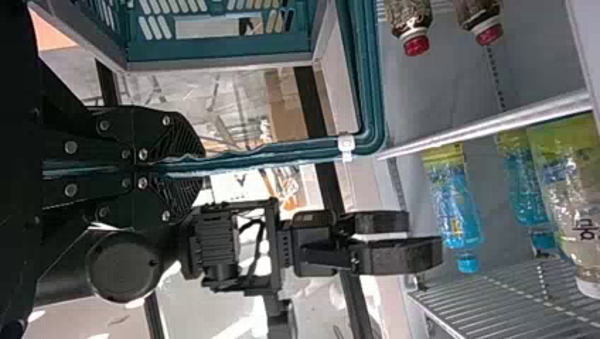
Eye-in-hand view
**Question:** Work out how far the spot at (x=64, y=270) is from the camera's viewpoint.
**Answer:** 29.3 cm.

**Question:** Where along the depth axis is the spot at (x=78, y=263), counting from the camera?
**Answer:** 29.4 cm.

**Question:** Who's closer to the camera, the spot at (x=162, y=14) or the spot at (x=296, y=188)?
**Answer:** The spot at (x=162, y=14).

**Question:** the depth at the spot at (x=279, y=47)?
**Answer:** 43.5 cm.

